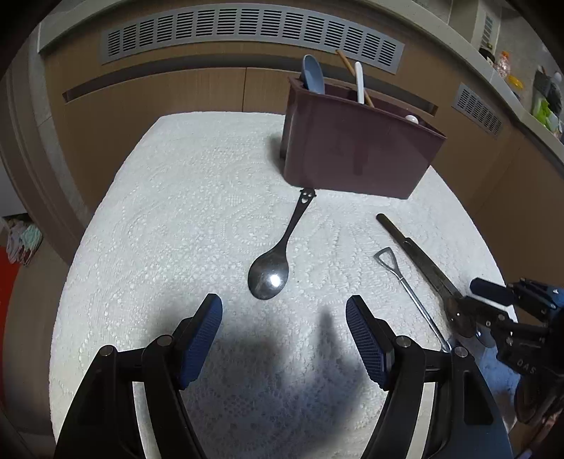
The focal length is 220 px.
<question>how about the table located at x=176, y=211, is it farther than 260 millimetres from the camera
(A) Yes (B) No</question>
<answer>(B)</answer>
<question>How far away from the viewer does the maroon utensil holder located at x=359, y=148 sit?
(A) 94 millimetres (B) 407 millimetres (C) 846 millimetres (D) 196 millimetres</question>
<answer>(D)</answer>
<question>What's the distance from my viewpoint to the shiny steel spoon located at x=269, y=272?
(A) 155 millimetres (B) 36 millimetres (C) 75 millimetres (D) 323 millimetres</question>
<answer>(A)</answer>
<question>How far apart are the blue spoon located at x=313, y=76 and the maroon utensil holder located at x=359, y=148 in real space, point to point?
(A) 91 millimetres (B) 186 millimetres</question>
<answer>(A)</answer>
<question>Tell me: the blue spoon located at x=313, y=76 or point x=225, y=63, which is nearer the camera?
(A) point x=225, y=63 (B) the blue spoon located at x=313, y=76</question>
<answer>(B)</answer>
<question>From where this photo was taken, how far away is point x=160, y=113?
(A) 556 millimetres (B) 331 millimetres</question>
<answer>(B)</answer>
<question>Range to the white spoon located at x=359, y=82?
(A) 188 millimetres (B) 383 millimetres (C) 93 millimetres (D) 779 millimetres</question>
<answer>(A)</answer>
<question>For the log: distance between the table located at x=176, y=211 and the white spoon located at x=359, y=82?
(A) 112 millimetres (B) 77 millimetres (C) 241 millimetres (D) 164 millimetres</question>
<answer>(C)</answer>
